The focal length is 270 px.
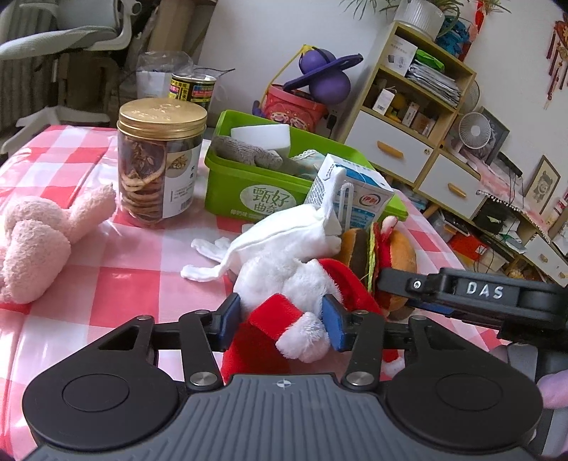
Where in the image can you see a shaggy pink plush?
(35, 240)

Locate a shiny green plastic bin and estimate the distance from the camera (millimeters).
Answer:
(255, 184), 261 millimeters

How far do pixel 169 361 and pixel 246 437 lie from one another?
0.14 meters

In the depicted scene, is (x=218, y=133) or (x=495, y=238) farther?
(x=495, y=238)

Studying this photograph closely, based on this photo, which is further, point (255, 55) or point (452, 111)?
point (255, 55)

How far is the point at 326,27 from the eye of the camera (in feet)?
3.02

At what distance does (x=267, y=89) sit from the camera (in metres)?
1.04

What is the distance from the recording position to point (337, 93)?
0.93 metres

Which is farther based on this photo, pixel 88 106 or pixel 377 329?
pixel 88 106

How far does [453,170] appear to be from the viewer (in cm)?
98.6

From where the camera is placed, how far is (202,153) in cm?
38.3

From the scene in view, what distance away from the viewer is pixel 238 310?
0.14 meters

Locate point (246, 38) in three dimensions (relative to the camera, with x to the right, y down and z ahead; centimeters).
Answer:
(-17.7, -97.4, 100.7)

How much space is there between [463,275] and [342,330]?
3.02 inches

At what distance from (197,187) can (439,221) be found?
126.0 cm

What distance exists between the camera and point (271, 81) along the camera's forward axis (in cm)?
103.3

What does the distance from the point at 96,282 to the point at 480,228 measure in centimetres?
150.0

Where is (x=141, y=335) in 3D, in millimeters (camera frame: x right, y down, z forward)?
(-49, 33, 79)

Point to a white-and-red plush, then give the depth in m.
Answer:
[284, 284], 0.146 m

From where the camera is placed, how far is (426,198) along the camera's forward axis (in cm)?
115.2
